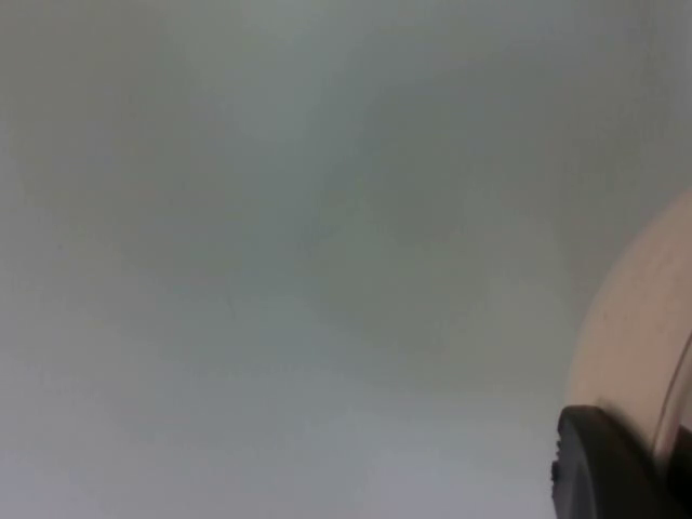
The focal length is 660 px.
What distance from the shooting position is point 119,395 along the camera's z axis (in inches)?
8.33

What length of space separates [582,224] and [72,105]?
170 mm

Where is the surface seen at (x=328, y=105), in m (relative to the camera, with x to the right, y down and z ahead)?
(-0.007, -0.054, 0.214)

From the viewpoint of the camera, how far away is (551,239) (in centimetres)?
23.0

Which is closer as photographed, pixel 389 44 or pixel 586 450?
pixel 586 450

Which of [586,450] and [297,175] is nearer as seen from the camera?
[586,450]

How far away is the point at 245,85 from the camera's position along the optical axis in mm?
210

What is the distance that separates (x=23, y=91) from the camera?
0.20 m

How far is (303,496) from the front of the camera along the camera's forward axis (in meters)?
0.22

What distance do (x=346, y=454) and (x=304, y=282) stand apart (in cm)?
6.1

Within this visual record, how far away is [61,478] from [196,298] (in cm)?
7.0

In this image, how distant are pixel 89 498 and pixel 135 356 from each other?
4.8cm

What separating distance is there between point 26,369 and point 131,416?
0.04m

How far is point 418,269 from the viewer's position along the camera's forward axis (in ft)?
0.73

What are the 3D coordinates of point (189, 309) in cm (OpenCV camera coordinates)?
(-5.1, 1.2, 21.3)

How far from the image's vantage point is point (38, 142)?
0.20 metres

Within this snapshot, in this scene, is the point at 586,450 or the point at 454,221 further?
the point at 454,221

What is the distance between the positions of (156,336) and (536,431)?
0.443 ft

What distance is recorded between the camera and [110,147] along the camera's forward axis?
8.06 inches

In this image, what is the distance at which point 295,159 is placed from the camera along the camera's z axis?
0.21 metres

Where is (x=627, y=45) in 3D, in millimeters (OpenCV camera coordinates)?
(95, -78, 230)
